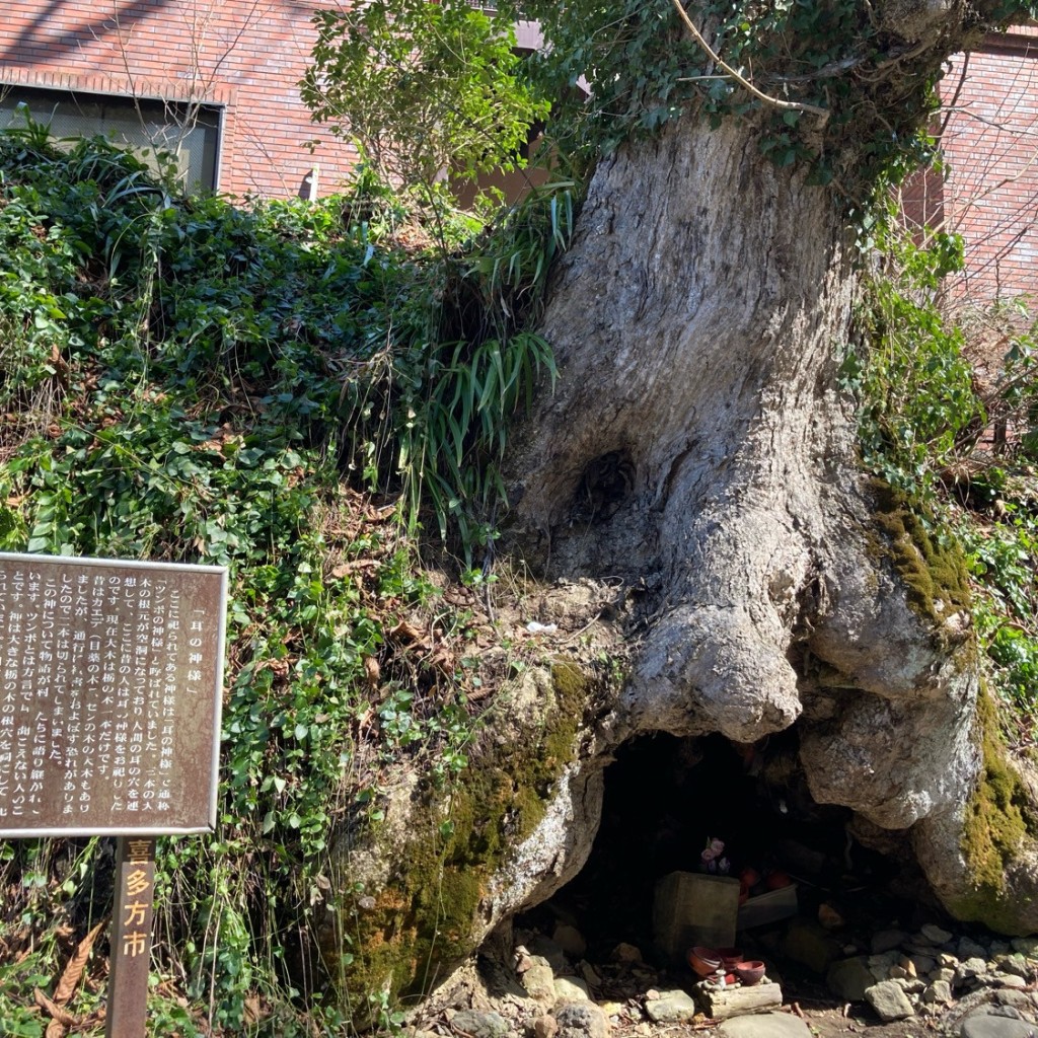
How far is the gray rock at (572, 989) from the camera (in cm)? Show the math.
Edges: (555, 991), (589, 991)
Physical span ≈ 17.3 cm
Span in the image = 589 − 555 = 34 px
Focal length ≈ 1060 px
Depth = focal length × physical span ÷ span in the image = 1060 × 17.3 ÷ 34 = 539.4 cm
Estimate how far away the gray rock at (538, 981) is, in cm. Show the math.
Edges: (538, 957), (538, 1002)
Physical span ≈ 22.1 cm
Span in the image = 1002 − 957 = 45 px
Depth = focal length × physical span ÷ span in the image = 1060 × 22.1 ÷ 45 = 520.6 cm
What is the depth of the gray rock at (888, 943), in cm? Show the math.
Edges: (870, 944), (906, 936)
Physical span ≈ 21.6 cm
Span in the image = √((906 − 870)² + (944 − 936)²) = 37 px
Depth = focal length × physical span ÷ span in the image = 1060 × 21.6 ÷ 37 = 618.8 cm
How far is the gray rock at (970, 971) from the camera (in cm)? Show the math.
Edges: (957, 970), (987, 970)
Physical span ≈ 16.3 cm
Span in the image = 987 − 957 = 30 px
Depth = focal length × physical span ÷ span in the image = 1060 × 16.3 ÷ 30 = 575.9 cm
